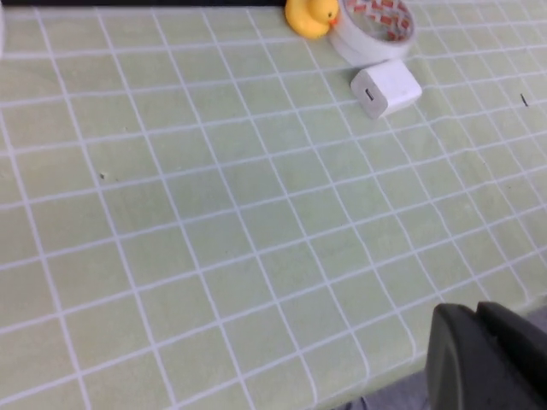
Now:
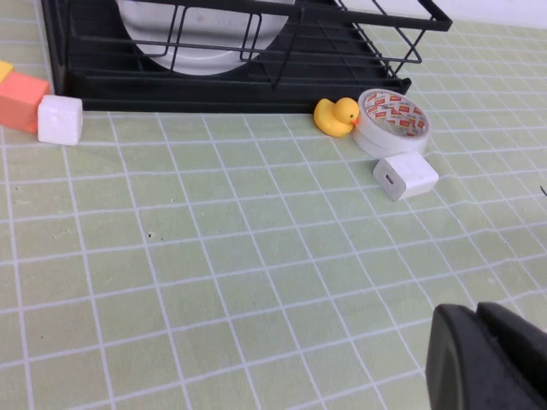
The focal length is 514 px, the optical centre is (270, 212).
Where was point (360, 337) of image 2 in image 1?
[337, 281]
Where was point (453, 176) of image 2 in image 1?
[434, 86]
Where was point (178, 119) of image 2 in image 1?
[124, 18]
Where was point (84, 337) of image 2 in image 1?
[36, 307]
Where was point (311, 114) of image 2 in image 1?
[282, 8]
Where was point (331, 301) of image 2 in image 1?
[307, 243]
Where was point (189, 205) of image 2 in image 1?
[145, 135]
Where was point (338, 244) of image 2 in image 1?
[313, 175]
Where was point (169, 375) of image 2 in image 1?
[139, 341]
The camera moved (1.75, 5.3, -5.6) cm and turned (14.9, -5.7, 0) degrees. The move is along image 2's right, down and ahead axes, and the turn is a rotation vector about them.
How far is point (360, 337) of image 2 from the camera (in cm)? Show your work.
Match in image 1: (337, 281)
Lens distortion: small
Without the rotation = (337, 281) rotated by (-14.9, 5.7, 0) degrees = (397, 428)
Parallax in y = 428 - 337 = 91 px
Pixels from centre = 428 - 212 = 216 px
Depth = (focal length × move down - pixels from centre × move ahead) / parallax = (514 × 5.3 - 216 × (-5.6)) / 91 = (2724.2 - (-1209.6)) / 91 = 3933.8 / 91 = 43.2 cm
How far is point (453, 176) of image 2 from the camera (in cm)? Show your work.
Match in image 1: (434, 86)
Lens distortion: small
Without the rotation = (434, 86) rotated by (-14.9, 5.7, 0) degrees = (487, 220)
Parallax in y = 220 - 176 = 44 px
Pixels from centre = 220 - 212 = 8 px
Depth = (focal length × move down - pixels from centre × move ahead) / parallax = (514 × 5.3 - 8 × (-5.6)) / 44 = (2724.2 - (-44.8)) / 44 = 2769 / 44 = 62.9 cm
